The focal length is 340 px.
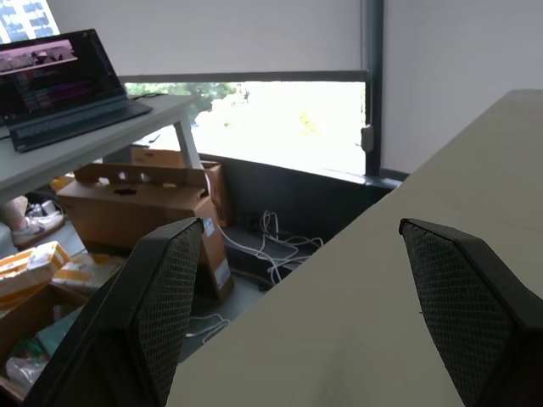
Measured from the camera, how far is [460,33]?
79.7 centimetres

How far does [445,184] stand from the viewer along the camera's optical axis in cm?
34.1

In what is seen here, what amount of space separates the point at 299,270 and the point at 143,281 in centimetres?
19.8

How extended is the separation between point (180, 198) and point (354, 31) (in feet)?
2.174

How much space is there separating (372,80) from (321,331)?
34.48 inches

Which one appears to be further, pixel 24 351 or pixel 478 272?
pixel 24 351

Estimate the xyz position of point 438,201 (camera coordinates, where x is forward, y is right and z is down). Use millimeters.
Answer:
(313, 156, -4)

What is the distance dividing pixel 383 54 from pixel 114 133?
742mm

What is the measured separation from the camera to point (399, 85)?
0.906 meters

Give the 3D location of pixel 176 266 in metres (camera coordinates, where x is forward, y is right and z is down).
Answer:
(0.078, -0.022, 0.014)

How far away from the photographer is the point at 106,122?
946 mm

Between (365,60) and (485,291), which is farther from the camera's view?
(365,60)

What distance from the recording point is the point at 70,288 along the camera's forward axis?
3.085 feet

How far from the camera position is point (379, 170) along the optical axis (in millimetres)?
1048

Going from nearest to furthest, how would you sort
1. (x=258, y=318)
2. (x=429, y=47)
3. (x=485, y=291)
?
(x=485, y=291) < (x=258, y=318) < (x=429, y=47)

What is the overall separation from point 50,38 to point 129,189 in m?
0.483

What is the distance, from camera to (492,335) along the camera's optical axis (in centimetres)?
6.4

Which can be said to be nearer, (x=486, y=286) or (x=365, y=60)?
(x=486, y=286)

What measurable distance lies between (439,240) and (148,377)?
0.072 m

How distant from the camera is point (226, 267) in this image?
100.6 cm

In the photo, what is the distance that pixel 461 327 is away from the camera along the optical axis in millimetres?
74

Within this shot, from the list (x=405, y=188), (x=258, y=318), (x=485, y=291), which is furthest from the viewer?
(x=405, y=188)

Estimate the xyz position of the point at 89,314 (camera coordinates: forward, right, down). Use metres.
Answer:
(0.060, -0.033, 0.020)
